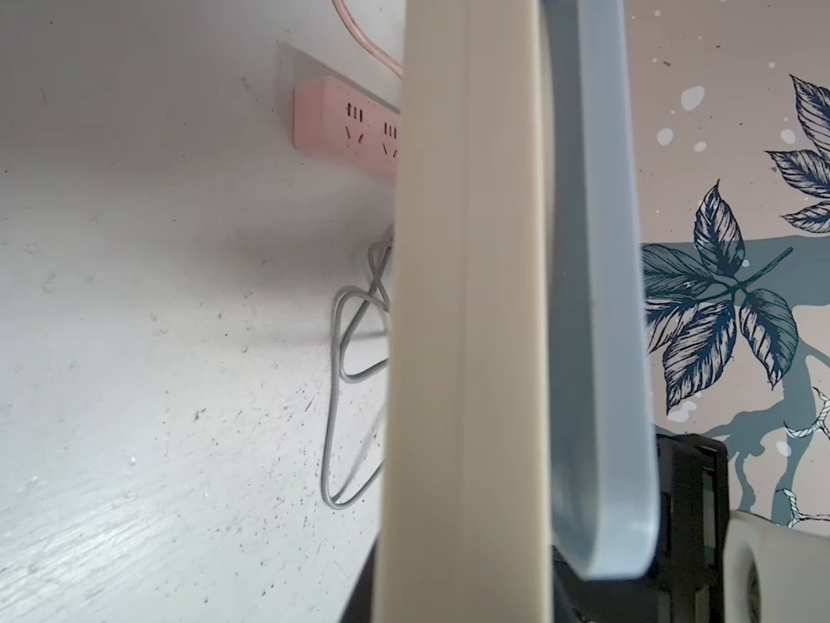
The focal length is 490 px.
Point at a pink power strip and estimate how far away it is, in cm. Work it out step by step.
Position in the image: (344, 125)
Edge pixels: (336, 160), (358, 91)
Apparent size = √((358 - 336)² + (160 - 91)²) = 72 px
True size ≈ 4.9 cm
Distance = focal length × true size / apparent size = 490 × 4.9 / 72 = 33.3 cm
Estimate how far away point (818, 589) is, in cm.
11.3
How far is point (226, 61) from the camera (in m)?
0.265
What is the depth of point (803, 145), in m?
0.663
